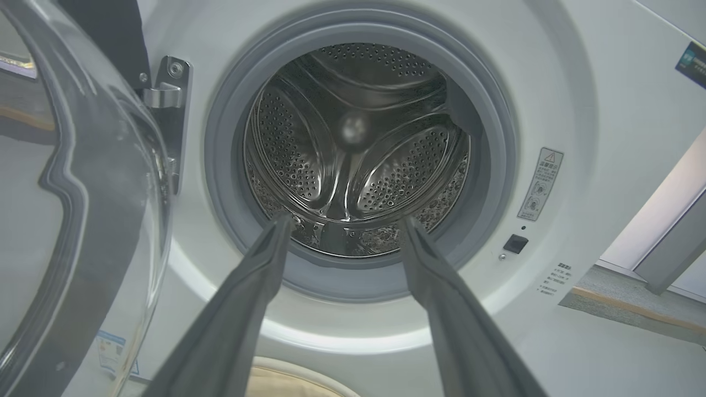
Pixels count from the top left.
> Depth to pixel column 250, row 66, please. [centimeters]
23.5 centimeters.
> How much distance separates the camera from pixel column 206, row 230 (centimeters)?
About 31.3 centimeters from the camera.
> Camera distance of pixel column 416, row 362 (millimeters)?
386 millimeters from the camera.
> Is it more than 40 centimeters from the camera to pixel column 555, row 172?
Nope.
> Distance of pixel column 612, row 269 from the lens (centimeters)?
Estimated at 135.1 centimeters.
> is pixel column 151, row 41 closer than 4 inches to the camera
Nope.
